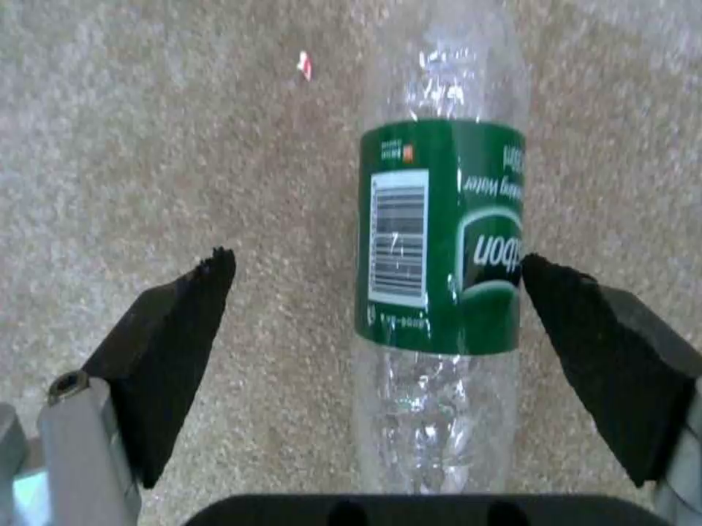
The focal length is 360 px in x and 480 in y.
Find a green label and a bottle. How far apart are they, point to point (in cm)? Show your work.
Green label: at (442, 181), depth ≈ 10.9 cm
Bottle: at (444, 112), depth ≈ 11.1 cm
Offset across the image ≈ 1.7 cm
Depth offset = 11.1 - 10.9 = 0.2 cm
Total distance = √(offset across the image² + depth offset²) = √(1.7² + 0.2²) = 1.7 cm
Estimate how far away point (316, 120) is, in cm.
17.7
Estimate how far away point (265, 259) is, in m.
0.176
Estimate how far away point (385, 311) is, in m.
0.117
